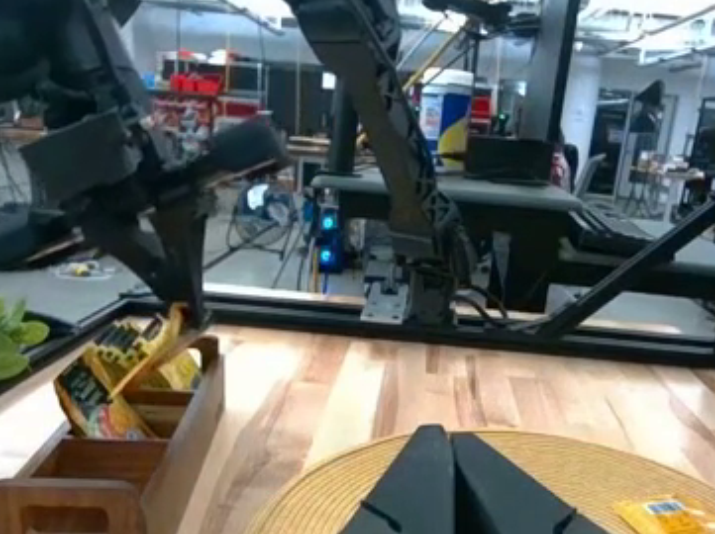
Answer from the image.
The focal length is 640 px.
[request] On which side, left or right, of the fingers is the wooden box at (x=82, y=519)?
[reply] left
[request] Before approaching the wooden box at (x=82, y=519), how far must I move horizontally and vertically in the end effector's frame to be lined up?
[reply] left: 17.0 centimetres, down: 13.7 centimetres
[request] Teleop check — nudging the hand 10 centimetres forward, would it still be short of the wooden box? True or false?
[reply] true
